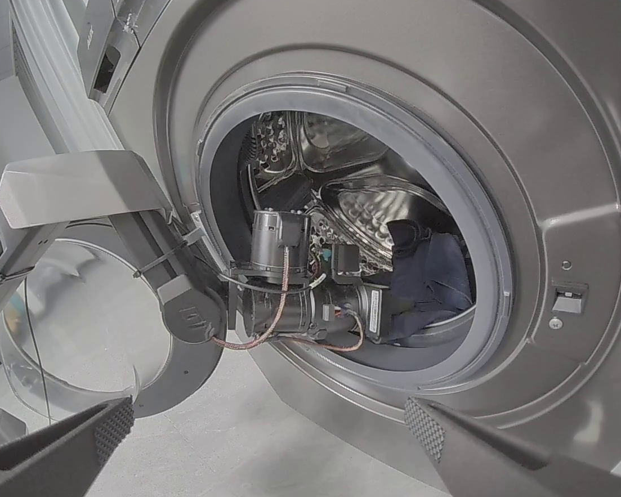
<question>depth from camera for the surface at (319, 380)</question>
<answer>16.3 inches</answer>
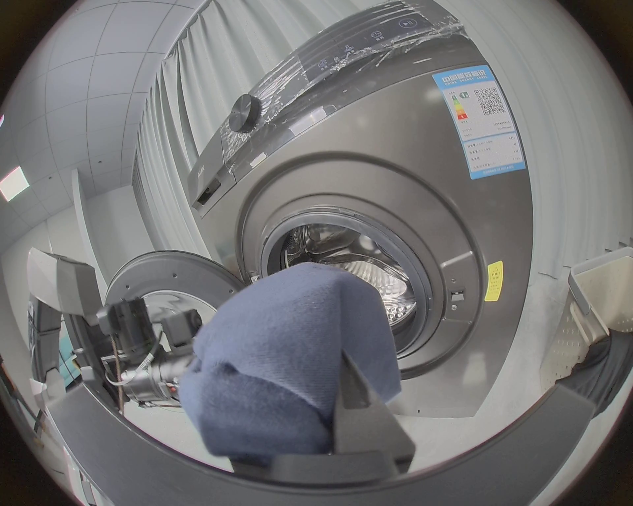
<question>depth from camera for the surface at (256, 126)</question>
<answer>7.7 inches</answer>
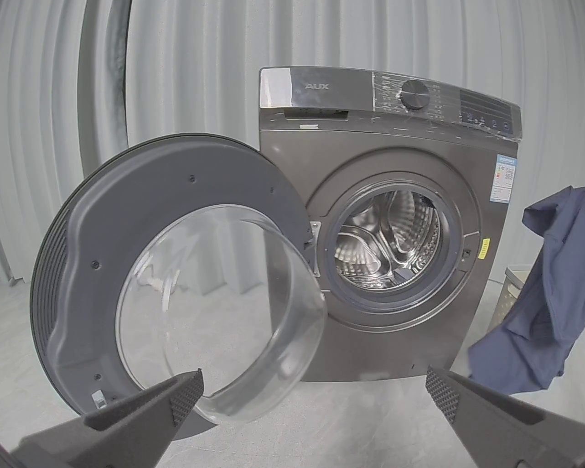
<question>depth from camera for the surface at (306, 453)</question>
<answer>17.7 inches</answer>
